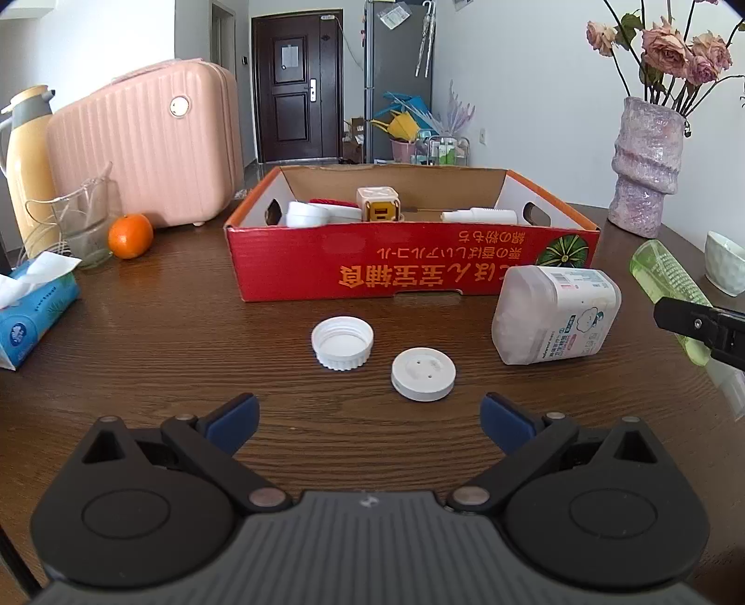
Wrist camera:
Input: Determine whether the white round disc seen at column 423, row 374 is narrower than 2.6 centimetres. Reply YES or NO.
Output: NO.
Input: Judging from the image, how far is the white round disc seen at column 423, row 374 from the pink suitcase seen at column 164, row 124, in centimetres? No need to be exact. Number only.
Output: 42
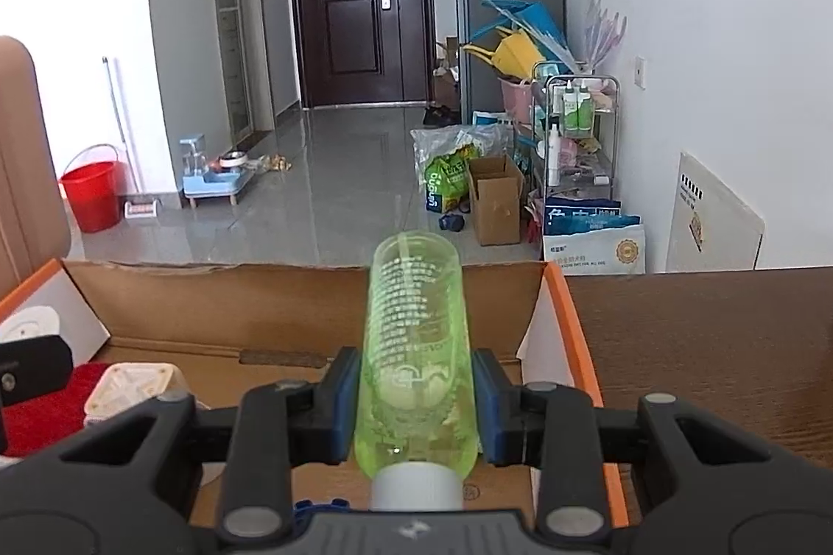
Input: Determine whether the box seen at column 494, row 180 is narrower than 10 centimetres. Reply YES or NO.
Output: NO.
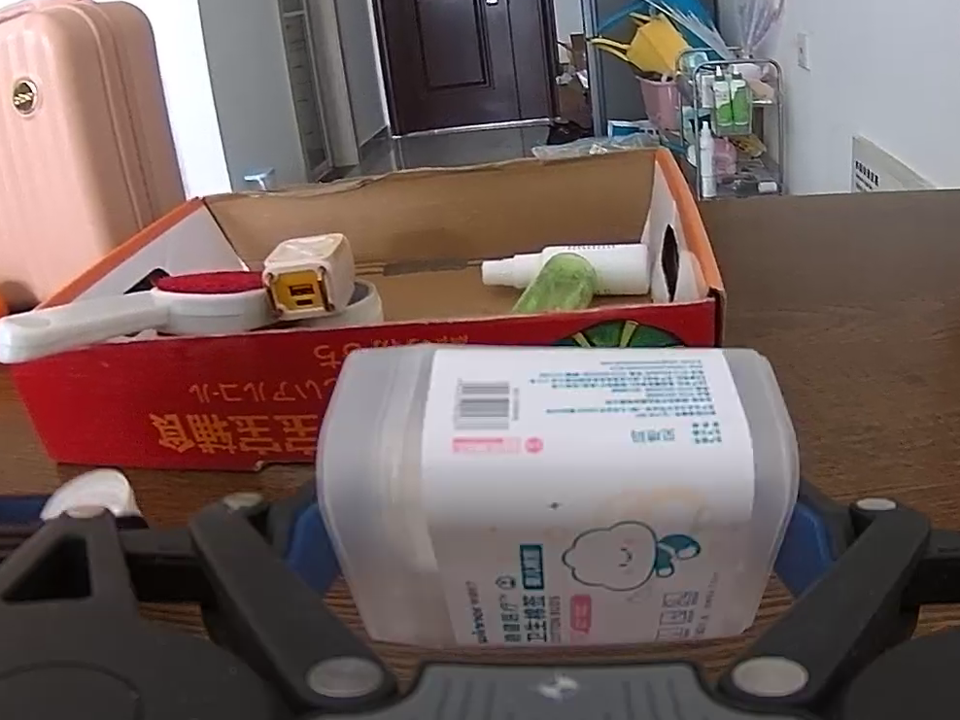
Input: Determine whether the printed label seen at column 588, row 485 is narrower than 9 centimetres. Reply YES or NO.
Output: YES.
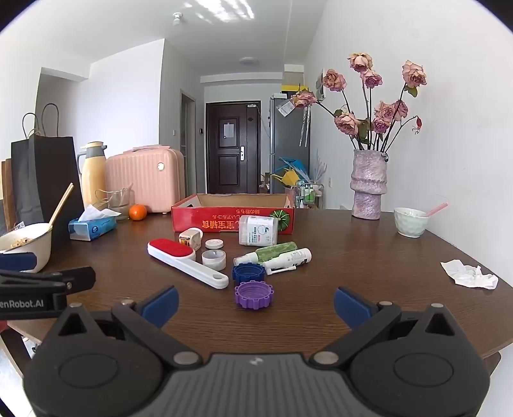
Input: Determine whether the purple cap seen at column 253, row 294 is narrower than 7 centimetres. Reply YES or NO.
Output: YES.
